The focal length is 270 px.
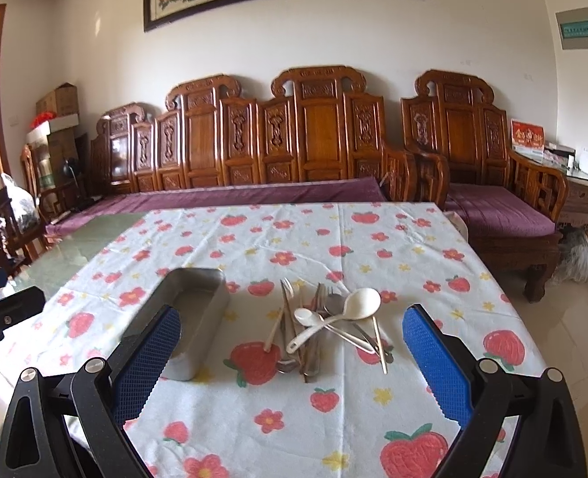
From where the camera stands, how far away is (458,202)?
1007 millimetres

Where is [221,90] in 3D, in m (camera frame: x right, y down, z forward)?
(-0.427, -0.876, 1.411)

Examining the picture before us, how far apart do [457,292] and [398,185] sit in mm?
698

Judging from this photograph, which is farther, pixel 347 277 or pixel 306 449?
pixel 347 277

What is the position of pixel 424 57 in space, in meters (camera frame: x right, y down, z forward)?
(0.754, -1.034, 1.186)

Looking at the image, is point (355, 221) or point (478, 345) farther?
point (355, 221)

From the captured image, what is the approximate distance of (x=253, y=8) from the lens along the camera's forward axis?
46.52 inches

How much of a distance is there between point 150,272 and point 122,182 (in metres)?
1.503

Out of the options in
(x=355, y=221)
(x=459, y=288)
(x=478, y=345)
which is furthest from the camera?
(x=355, y=221)

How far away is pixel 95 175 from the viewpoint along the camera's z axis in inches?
66.97

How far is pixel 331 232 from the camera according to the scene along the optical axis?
0.693 metres

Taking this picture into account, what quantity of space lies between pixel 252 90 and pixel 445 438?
169.5 centimetres

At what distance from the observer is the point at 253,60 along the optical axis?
52.97 inches

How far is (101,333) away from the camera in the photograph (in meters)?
0.400

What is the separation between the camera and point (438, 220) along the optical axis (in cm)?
71.0

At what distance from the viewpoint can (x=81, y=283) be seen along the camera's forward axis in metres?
0.543

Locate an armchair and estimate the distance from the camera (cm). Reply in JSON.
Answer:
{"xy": [494, 208], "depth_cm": 94.7}

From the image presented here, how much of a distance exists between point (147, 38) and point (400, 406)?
2.199m
